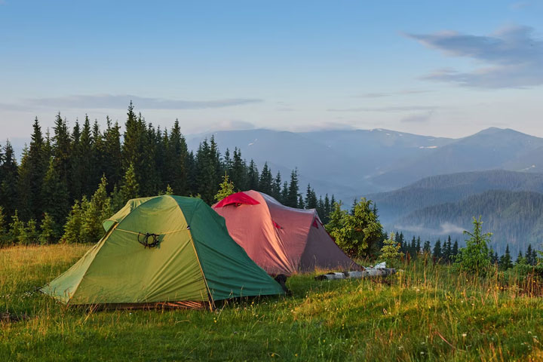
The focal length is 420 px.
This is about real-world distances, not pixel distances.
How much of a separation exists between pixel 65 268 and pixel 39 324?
6934 millimetres

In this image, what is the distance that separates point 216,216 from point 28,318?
5176 millimetres

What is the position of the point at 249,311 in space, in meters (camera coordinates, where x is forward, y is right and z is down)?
(9.06, -0.48, 2.85)

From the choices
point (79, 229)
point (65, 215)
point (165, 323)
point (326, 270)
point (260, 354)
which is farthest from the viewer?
point (65, 215)

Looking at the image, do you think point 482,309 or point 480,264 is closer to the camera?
point 482,309

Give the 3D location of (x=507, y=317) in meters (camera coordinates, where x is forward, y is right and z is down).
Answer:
(6.90, 3.91, 2.26)

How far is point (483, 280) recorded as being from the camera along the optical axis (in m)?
14.2

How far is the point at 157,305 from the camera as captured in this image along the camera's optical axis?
31.2 feet

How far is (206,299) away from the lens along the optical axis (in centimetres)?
961

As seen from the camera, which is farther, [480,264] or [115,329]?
[480,264]

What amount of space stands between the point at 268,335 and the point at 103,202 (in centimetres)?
5311

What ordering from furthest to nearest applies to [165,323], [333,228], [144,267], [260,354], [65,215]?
[65,215] > [333,228] > [144,267] > [165,323] > [260,354]

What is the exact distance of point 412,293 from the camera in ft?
29.6

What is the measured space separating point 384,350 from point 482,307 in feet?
8.87

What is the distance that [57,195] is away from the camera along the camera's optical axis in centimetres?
7356

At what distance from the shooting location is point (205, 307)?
31.0ft

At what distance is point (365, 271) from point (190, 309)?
6646 millimetres

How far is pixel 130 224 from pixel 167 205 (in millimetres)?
1079

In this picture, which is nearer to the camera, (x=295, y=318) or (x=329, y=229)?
(x=295, y=318)

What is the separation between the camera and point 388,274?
46.4 ft

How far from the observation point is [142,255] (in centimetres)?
1027

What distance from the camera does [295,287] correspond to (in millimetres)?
11969

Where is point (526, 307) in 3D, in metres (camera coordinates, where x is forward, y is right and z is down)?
(7.34, 4.49, 2.23)
